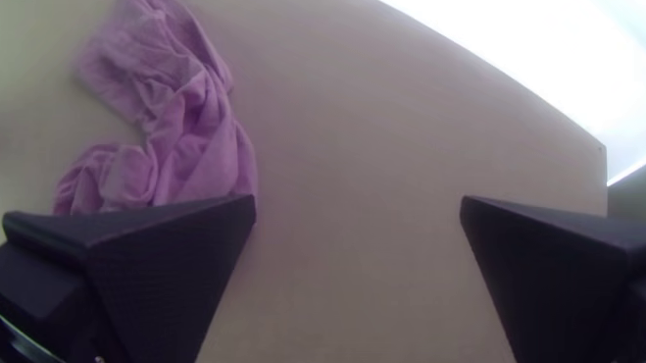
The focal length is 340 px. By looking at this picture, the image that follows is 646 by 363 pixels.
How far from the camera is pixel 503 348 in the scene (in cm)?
30.1

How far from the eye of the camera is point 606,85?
20.94 inches

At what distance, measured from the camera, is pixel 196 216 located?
77 mm

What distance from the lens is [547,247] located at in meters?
0.06

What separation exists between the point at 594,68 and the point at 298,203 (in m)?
0.68

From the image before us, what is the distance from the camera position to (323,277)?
0.31 m

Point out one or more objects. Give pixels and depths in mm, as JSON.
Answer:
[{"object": "t-shirt", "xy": [183, 119], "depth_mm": 286}]

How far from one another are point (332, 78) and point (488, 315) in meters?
0.33

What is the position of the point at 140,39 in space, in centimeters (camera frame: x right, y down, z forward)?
(-23.3, -16.2, 34.8)

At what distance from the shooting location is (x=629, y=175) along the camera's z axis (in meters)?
0.66

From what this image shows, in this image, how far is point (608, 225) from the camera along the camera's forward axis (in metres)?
0.05

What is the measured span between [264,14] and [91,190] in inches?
12.77

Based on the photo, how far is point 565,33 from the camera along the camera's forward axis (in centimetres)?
50.9

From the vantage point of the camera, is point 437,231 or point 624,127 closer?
point 437,231

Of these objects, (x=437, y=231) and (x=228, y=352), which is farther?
(x=437, y=231)

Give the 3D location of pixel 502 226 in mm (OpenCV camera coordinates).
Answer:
(47, 14, 80)

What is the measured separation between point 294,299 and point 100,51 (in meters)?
0.38

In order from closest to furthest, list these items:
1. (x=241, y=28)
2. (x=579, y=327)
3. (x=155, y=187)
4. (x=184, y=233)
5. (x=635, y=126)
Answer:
(x=579, y=327) → (x=184, y=233) → (x=155, y=187) → (x=241, y=28) → (x=635, y=126)
